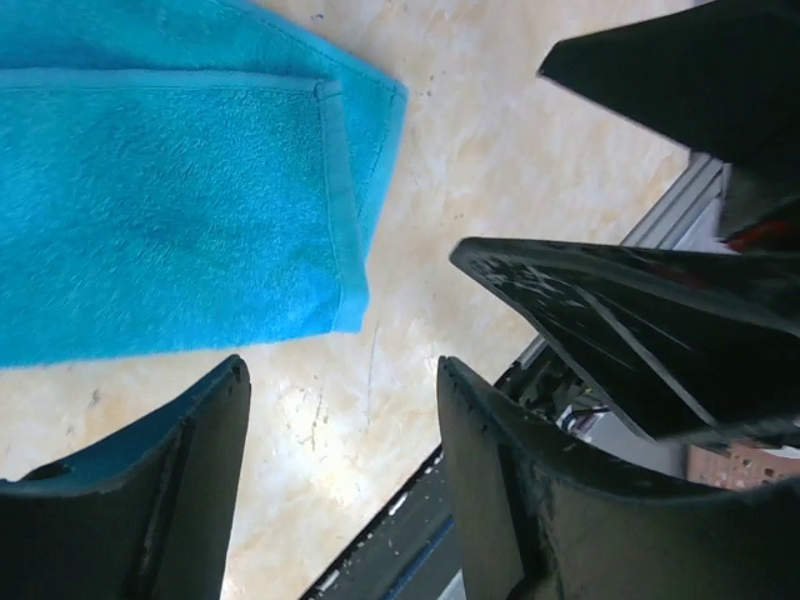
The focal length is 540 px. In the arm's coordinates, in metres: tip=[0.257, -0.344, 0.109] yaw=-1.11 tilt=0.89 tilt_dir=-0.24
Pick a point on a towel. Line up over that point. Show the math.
Towel: pixel (0, 256)
Going straight down, the gripper lands at: (207, 307)
Offset right in the picture ~ -0.069 m
Offset up in the picture ~ 0.028 m
Picture right, in the arm's axes = (cos(yaw), sin(yaw)) = (cos(-1.11), sin(-1.11)) = (0.445, -0.896)
Picture up, in the arm's axes = (-sin(yaw), cos(yaw)) = (0.896, 0.445)
Move = offset right * picture right + offset up * picture up = -0.069 * (0.445, -0.896) + 0.028 * (0.896, 0.445) = (-0.006, 0.074) m
New position = tip + move = (0.257, -0.344) + (-0.006, 0.074) = (0.251, -0.270) m
Distance to move = sqrt((-0.006)**2 + 0.074**2) = 0.074 m
Lined up before the move (within 0.02 m)? 0.074 >= 0.02, so no
